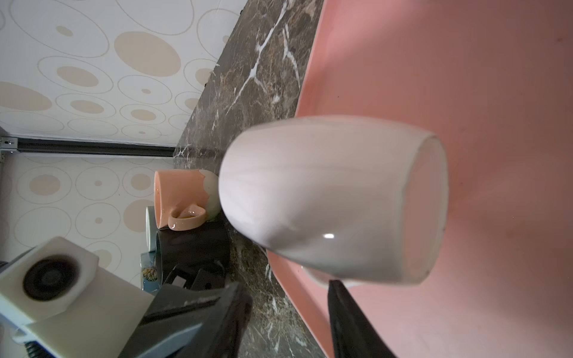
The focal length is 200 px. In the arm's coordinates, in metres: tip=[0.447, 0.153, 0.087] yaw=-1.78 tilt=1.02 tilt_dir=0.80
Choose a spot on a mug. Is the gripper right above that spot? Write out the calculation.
Mug: pixel (186, 199)
Where the gripper would land: (367, 256)
Error right in the image ≈ -0.257 m
Error up in the image ≈ 0.020 m
Image right, in the arm's axes = (cos(yaw), sin(yaw)) = (cos(-1.78), sin(-1.78)) = (-0.208, -0.978)
Image up, in the arm's axes = (-sin(yaw), cos(yaw)) = (0.978, -0.208)
Move = error right × image right + error up × image up = -0.257 × (-0.208, -0.978) + 0.020 × (0.978, -0.208) = (0.073, 0.247) m
New position = tip + move = (0.447, 0.153) + (0.073, 0.247) = (0.520, 0.400) m
Distance to move = √(0.073² + 0.247²) = 0.258 m
Lined up (within 0.02 m)? 0.258 ≥ 0.02, so no
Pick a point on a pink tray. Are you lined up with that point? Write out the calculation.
Pink tray: pixel (462, 69)
Where the gripper would land: (367, 256)
Error right in the image ≈ 0.052 m
Error up in the image ≈ 0.098 m
Image right, in the arm's axes = (cos(yaw), sin(yaw)) = (cos(-1.78), sin(-1.78)) = (-0.208, -0.978)
Image up, in the arm's axes = (-sin(yaw), cos(yaw)) = (0.978, -0.208)
Move = error right × image right + error up × image up = 0.052 × (-0.208, -0.978) + 0.098 × (0.978, -0.208) = (0.085, -0.071) m
New position = tip + move = (0.447, 0.153) + (0.085, -0.071) = (0.532, 0.082) m
Distance to move = √(0.085² + (-0.071)²) = 0.111 m
Lined up (within 0.02 m)? 0.111 ≥ 0.02, so no
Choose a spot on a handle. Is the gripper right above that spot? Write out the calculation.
Handle: pixel (189, 219)
Where the gripper would land: (367, 256)
Error right in the image ≈ -0.230 m
Error up in the image ≈ -0.004 m
Image right, in the arm's axes = (cos(yaw), sin(yaw)) = (cos(-1.78), sin(-1.78)) = (-0.208, -0.978)
Image up, in the arm's axes = (-sin(yaw), cos(yaw)) = (0.978, -0.208)
Move = error right × image right + error up × image up = -0.230 × (-0.208, -0.978) + (-0.004) × (0.978, -0.208) = (0.044, 0.226) m
New position = tip + move = (0.447, 0.153) + (0.044, 0.226) = (0.491, 0.379) m
Distance to move = √(0.044² + 0.226²) = 0.230 m
Lined up (within 0.02 m)? 0.230 ≥ 0.02, so no
